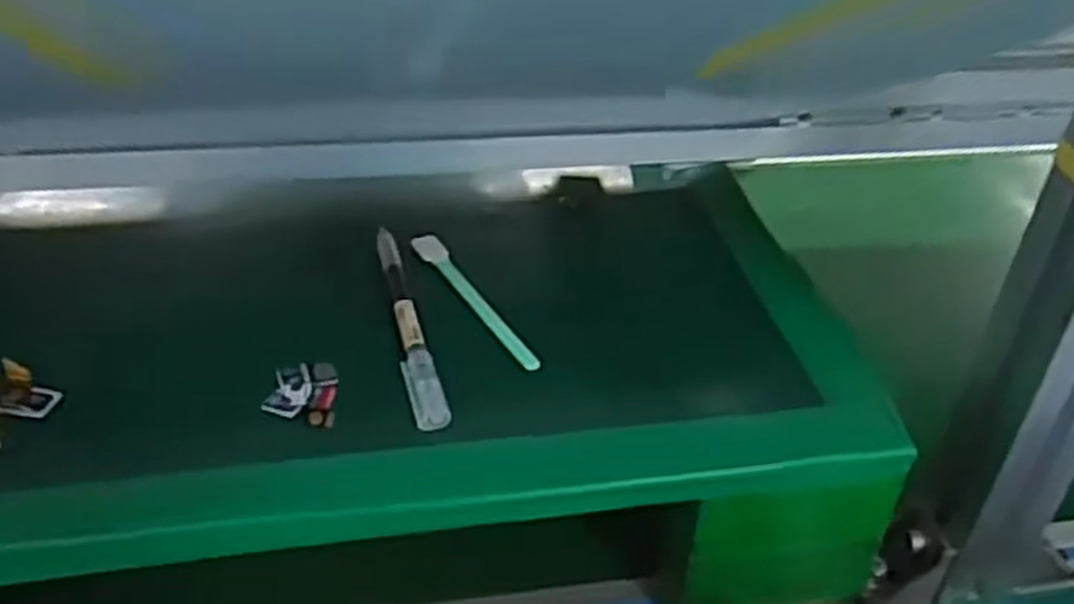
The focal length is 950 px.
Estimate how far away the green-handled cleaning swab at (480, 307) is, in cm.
46.1
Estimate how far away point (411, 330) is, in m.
0.43
